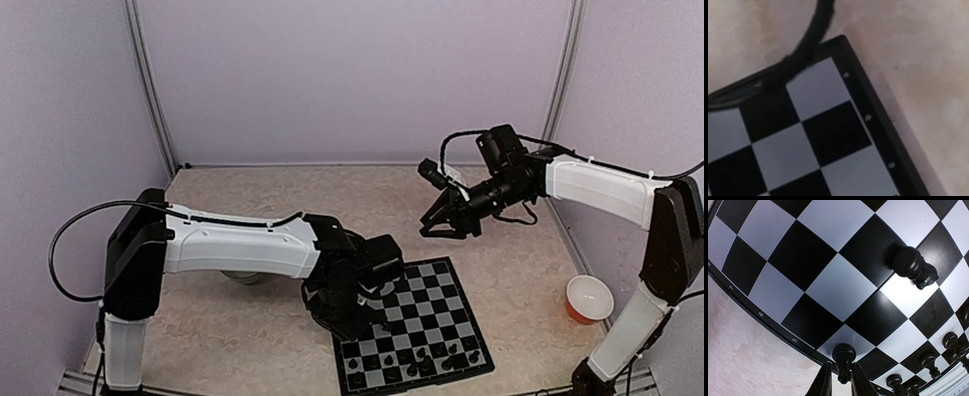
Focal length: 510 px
depth at the spot at x=934, y=136 = 11.6 inches
direct distance the spot at x=834, y=165–the spot at x=813, y=157 = 0.5 inches
straight-line distance the spot at x=899, y=15 to the spot at x=896, y=171 = 4.6 inches
the spot at x=899, y=15 distance from lens = 13.4 inches
the spot at x=889, y=87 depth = 12.4 inches
camera-to-spot at x=896, y=171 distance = 10.7 inches
depth to the spot at x=834, y=165 = 11.0 inches
distance the spot at x=939, y=132 to the spot at x=889, y=87 = 1.7 inches
